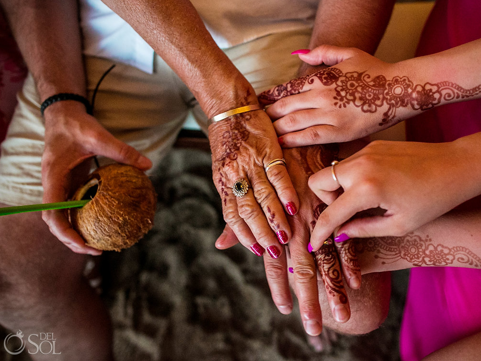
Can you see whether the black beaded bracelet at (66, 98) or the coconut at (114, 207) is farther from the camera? I'd go with the black beaded bracelet.
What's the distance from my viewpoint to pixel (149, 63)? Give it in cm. That's 54.4 cm.
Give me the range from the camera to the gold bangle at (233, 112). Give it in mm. That's 448 mm.
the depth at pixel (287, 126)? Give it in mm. Roughly 442 mm from the viewpoint.
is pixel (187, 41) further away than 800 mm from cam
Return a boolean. False
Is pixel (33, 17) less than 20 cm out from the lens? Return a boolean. False
